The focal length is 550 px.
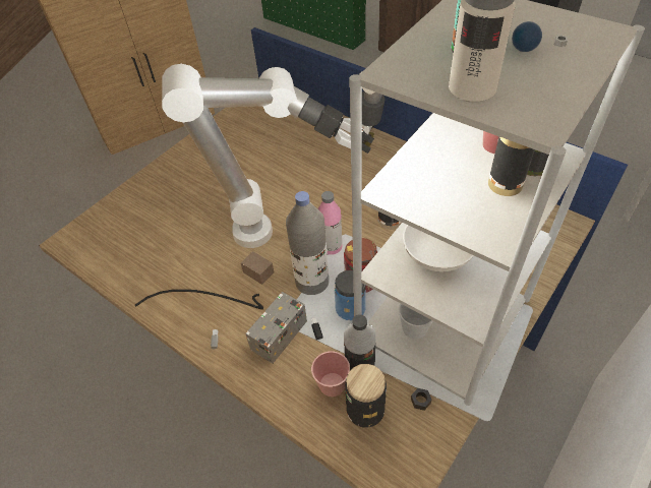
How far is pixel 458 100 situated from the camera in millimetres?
708

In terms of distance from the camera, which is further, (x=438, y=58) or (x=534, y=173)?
(x=534, y=173)

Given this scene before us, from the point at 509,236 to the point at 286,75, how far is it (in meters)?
0.718

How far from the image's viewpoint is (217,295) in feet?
4.571

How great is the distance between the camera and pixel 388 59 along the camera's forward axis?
0.777 meters

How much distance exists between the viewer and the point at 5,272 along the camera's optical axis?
7.956 ft

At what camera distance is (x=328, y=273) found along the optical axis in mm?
1372

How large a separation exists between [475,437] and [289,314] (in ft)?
3.212

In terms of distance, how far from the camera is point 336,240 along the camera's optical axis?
1.423m

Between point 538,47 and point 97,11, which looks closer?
point 538,47

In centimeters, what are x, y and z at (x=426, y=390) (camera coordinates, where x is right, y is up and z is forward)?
(22.0, -31.9, 118.5)

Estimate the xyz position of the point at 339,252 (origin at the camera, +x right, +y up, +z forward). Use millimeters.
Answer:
(37, -23, 1466)

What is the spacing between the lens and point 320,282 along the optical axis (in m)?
1.353

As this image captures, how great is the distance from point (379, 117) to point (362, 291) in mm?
520

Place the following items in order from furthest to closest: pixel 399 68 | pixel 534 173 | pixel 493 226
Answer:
pixel 534 173 → pixel 493 226 → pixel 399 68

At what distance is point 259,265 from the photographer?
4.587ft

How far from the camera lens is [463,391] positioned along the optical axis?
118.7cm

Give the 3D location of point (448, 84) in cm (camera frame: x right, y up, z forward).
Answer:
(16.4, 21.3, 73.1)

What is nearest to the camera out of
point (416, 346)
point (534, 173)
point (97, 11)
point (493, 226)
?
point (493, 226)

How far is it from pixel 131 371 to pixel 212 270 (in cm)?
87.3

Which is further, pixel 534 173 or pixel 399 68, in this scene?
pixel 534 173

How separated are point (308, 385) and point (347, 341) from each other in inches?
6.72

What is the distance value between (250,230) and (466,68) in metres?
0.903
